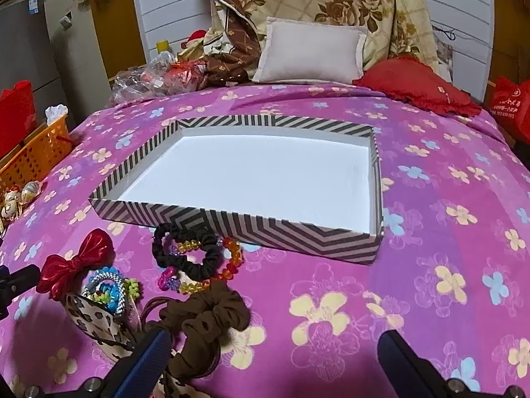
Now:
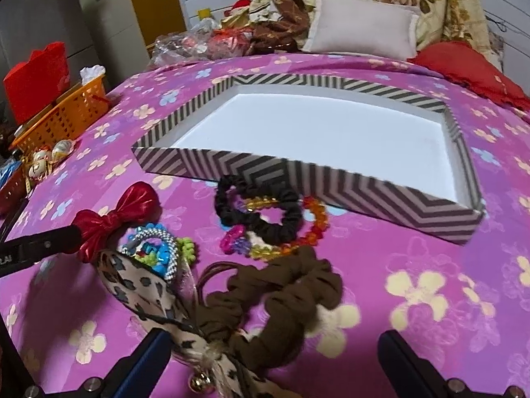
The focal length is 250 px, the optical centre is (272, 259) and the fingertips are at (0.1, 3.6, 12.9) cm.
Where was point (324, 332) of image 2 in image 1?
[236, 349]
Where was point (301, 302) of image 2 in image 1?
[207, 326]
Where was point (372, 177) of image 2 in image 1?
[271, 218]
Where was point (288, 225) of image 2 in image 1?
[207, 265]
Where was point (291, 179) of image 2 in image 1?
[211, 224]
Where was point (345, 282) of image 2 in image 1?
[254, 308]
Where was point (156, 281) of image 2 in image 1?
[106, 315]
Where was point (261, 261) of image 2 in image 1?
[187, 295]
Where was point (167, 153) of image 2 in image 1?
[116, 205]
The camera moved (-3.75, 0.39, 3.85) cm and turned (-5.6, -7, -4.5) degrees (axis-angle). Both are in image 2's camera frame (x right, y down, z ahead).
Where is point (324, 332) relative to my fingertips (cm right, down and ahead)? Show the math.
Match in image 1: (236, 349)
Lens distortion: too large to triangulate
Estimated depth ≈ 13.1 cm
Right of the camera ≈ 2.9 cm
Down from the camera ≈ 4.0 cm
From the fingertips = (right, down, depth) - fingertips = (2.9, 4.0, 13.1) - (0.1, 3.6, 12.9) = (2.8, 0.4, 0.2) cm
Between the fingers? maybe
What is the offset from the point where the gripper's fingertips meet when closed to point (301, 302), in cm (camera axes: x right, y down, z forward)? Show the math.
Match in image 1: (207, 326)
Lens distortion: small
Corrected for the turn = (207, 326) rotated by (5.6, 7, 4.5) degrees = (236, 295)
Disparity in x = 236 - 301 = -65 px
Pixels from centre = 236 - 272 = -36 px
Depth = (focal length × move right - pixels from centre × move ahead) / disparity = (250 × (-3.75) - (-36) × 3.85) / (-65) = (-937.5 - (-138.6)) / (-65) = -798.9 / (-65) = 12.3 cm
Right of the camera = (x - centre x) × depth / focal length = (301 - 272) × 12.3 / 250 = 1.4 cm
Down from the camera = (y - centre y) × depth / focal length = (302 - 259) × 12.3 / 250 = 2.1 cm
From the fingertips = (right, down, depth) - fingertips = (1.4, 2.1, 12.3) - (0.1, 3.6, 12.9) = (1.3, -1.5, -0.6) cm
Between the fingers? maybe
